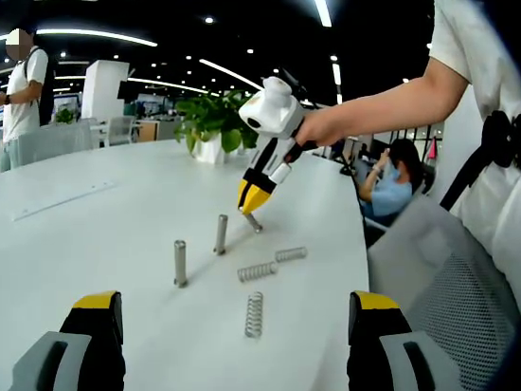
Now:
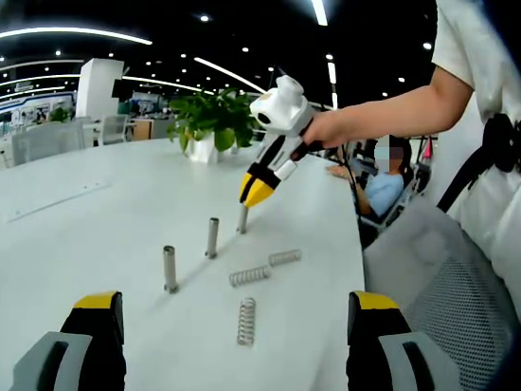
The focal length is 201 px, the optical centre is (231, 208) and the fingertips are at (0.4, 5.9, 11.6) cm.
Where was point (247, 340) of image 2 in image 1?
[255, 332]
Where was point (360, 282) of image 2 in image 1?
[364, 280]
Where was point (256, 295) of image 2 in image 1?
[263, 290]
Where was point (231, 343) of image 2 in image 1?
[238, 336]
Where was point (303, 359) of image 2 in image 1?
[308, 352]
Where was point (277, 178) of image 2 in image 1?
[272, 182]
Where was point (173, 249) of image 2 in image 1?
[184, 243]
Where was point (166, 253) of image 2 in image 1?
[177, 248]
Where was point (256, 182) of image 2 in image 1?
[252, 188]
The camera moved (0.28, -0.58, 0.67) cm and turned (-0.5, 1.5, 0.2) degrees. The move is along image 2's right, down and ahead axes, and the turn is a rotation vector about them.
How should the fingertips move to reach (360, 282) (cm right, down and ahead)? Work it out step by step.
Match in image 1: (364, 280)
Lens distortion: too large to triangulate
Depth by eye ≈ 25.2 cm
Right of the camera ≈ 20.2 cm
Down from the camera ≈ 11.5 cm
Offset = (right, down, depth) − fingertips = (20.2, 11.5, 25.2) − (0.4, 5.9, 11.6) = (19.8, 5.6, 13.6) cm
If I closed now, would that point be between the fingertips? no
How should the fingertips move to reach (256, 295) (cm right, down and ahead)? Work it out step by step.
Match in image 1: (263, 290)
Lens distortion: small
Without the rotation = (263, 290) rotated by (0.5, -1.5, -0.2) degrees = (258, 288)
Shift in y = 288 − 295 = -7 px, too small to triangulate
Depth by eye ≈ 22.0 cm
Right of the camera ≈ 2.9 cm
Down from the camera ≈ 10.2 cm
Offset = (right, down, depth) − fingertips = (2.9, 10.2, 22.0) − (0.4, 5.9, 11.6) = (2.5, 4.3, 10.4) cm
If I closed now, would that point be between the fingertips? no
